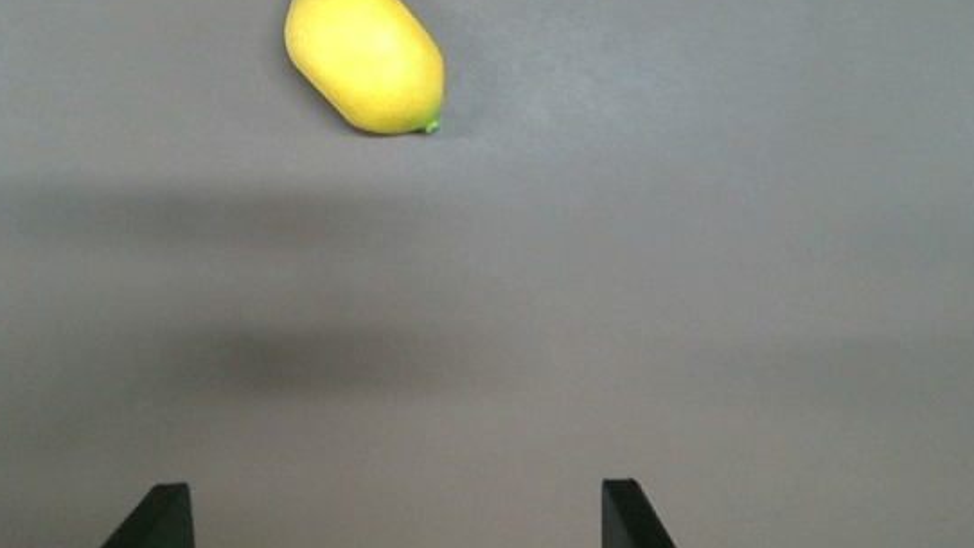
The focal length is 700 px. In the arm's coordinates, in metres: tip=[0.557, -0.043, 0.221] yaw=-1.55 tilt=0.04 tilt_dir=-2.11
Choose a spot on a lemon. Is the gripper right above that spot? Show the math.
Lemon: at (362, 49)
Spot straight below the gripper: (408, 292)
Error right in the picture: about -0.018 m
Error up in the picture: about 0.122 m
Picture right, in the arm's axes = (cos(yaw), sin(yaw)) = (cos(-1.55), sin(-1.55)) = (0.021, -1.000)
Picture up, in the arm's axes = (-sin(yaw), cos(yaw)) = (1.000, 0.021)
Move = error right * picture right + error up * picture up = -0.018 * (0.021, -1.000) + 0.122 * (1.000, 0.021) = (0.122, 0.021) m
New position = tip + move = (0.557, -0.043) + (0.122, 0.021) = (0.679, -0.022) m
Distance to move = sqrt(0.122^2 + 0.021^2) = 0.124 m
Lined up (within 0.02 m)? 0.124 >= 0.02, so no
